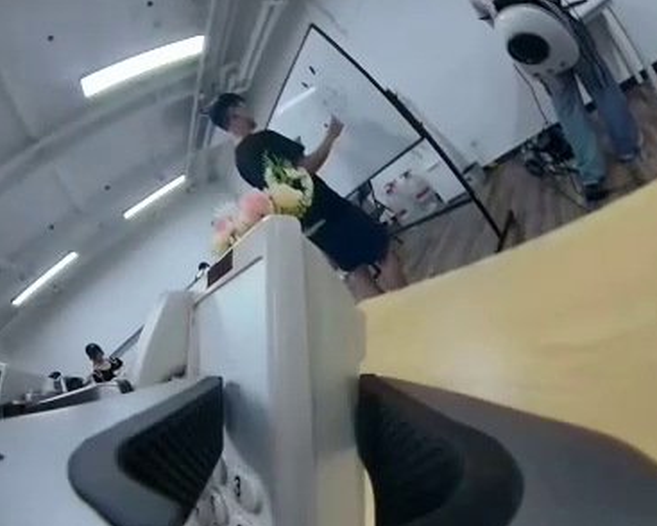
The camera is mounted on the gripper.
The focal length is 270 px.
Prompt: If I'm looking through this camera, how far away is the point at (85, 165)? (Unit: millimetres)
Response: Roughly 2765 mm

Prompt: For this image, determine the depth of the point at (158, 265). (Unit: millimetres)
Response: Roughly 4858 mm

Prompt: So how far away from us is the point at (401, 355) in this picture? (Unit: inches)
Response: Roughly 14.9 in

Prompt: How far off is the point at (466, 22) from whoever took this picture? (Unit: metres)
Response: Roughly 1.848 m

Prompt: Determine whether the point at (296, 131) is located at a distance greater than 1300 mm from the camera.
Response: Yes

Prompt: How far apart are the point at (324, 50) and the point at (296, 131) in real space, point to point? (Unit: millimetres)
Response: Roughly 707 mm

